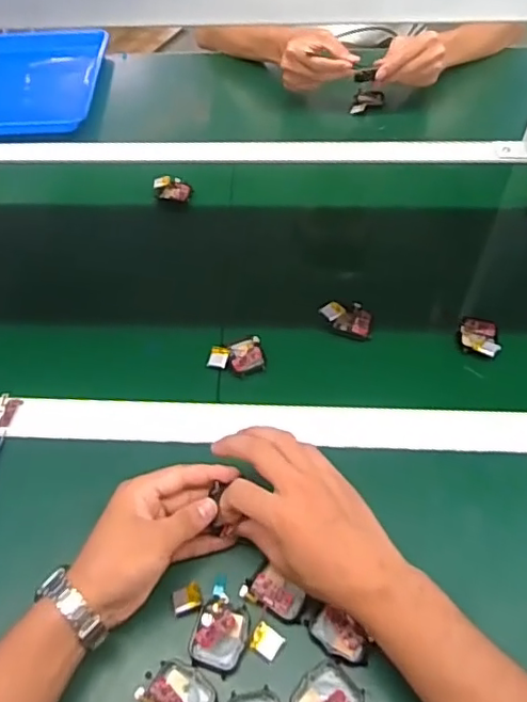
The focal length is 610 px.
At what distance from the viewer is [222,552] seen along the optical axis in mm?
504

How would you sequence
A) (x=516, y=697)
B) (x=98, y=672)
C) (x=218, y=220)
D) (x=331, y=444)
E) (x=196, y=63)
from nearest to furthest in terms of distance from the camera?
(x=516, y=697) → (x=98, y=672) → (x=331, y=444) → (x=218, y=220) → (x=196, y=63)

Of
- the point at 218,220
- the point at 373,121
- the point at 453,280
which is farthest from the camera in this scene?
the point at 453,280

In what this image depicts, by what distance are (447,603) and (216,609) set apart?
163 millimetres

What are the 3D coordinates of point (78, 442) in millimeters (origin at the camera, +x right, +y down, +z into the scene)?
(-185, 90, 612)

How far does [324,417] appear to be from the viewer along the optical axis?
2.053ft

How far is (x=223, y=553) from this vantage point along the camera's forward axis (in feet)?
1.656

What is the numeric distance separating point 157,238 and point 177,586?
45.5cm

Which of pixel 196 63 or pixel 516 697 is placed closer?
pixel 516 697

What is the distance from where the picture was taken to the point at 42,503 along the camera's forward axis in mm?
582

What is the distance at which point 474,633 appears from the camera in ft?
1.345

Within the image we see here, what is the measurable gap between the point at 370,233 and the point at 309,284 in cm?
16.6

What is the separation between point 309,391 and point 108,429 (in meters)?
0.201

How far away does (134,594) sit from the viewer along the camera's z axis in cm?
44.2

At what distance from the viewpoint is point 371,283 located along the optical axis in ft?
4.153

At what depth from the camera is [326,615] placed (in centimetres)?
47.6

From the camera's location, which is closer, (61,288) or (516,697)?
(516,697)

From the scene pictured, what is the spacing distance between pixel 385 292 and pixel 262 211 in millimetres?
302

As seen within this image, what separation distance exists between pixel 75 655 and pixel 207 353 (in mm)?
285

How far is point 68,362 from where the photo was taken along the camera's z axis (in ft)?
2.010

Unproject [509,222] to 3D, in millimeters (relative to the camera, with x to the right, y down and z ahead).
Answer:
(364, -193, 920)

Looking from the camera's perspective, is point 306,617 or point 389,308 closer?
point 306,617

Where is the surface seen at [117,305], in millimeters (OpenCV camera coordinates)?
(-206, -64, 851)
